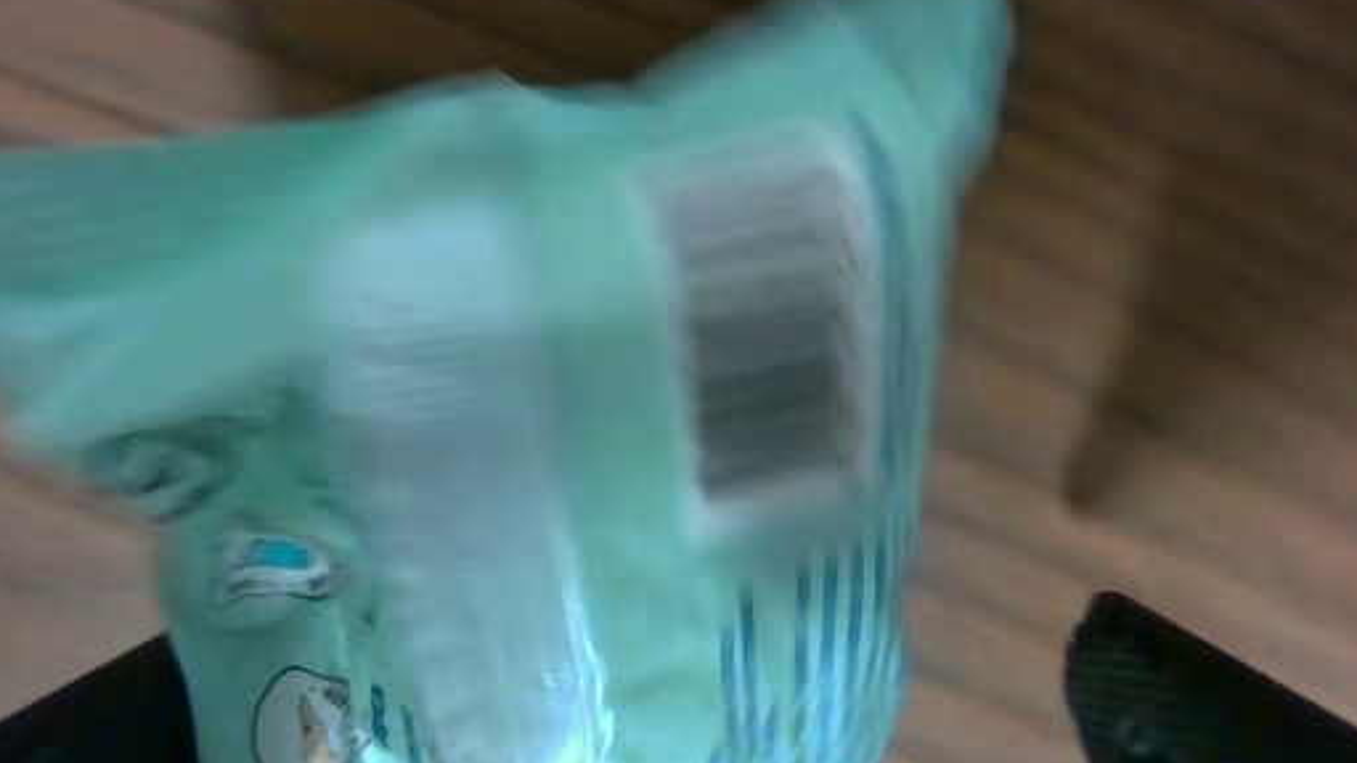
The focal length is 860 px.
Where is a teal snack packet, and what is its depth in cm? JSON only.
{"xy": [475, 343], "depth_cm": 8.0}
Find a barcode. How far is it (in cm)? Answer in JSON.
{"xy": [759, 213], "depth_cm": 8.1}
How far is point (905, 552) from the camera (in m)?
0.10
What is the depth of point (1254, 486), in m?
0.10
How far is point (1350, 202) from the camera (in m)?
0.09
